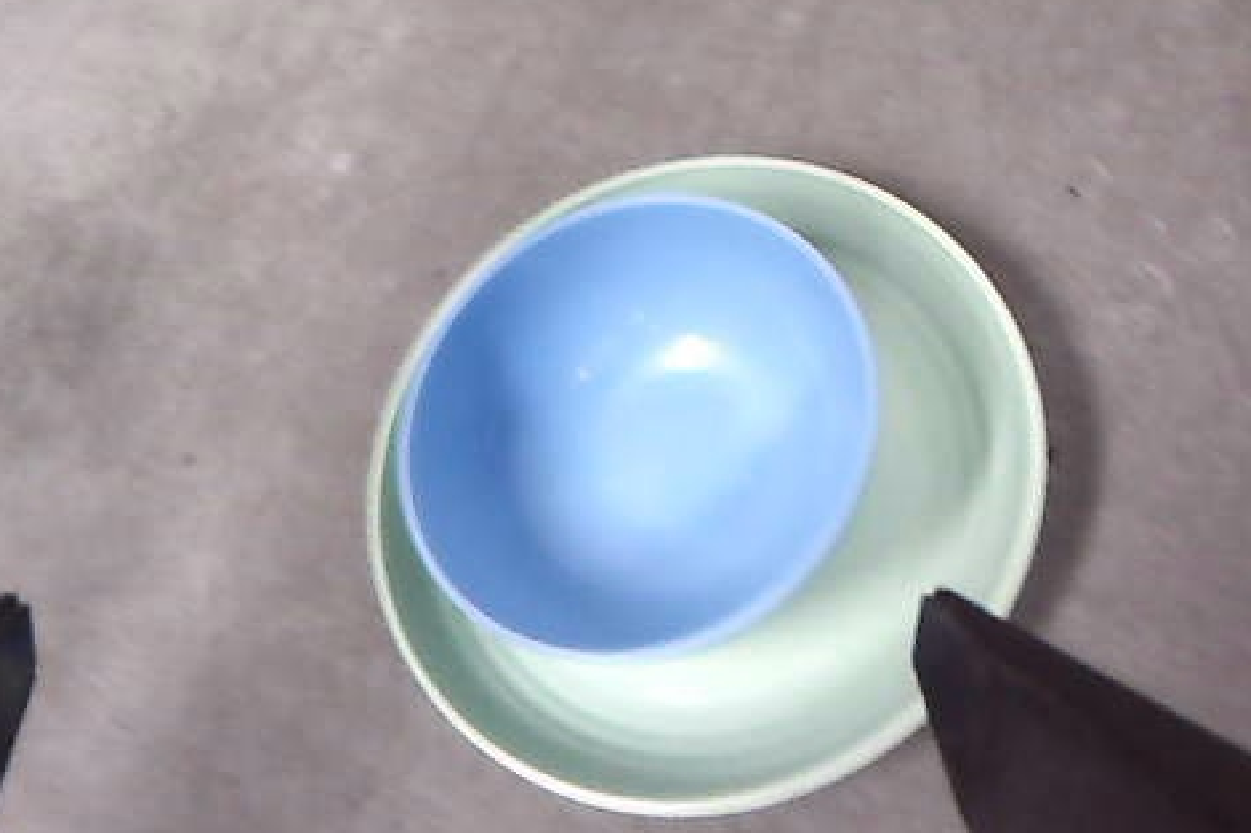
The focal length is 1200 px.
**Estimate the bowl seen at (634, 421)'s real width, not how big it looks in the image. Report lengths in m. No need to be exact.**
Around 0.13m across.

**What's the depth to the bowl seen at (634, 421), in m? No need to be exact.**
Looks like 0.38m.

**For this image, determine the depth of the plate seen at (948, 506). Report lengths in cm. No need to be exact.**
Looks like 33cm.

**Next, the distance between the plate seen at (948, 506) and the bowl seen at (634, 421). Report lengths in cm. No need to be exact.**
Looks like 10cm.

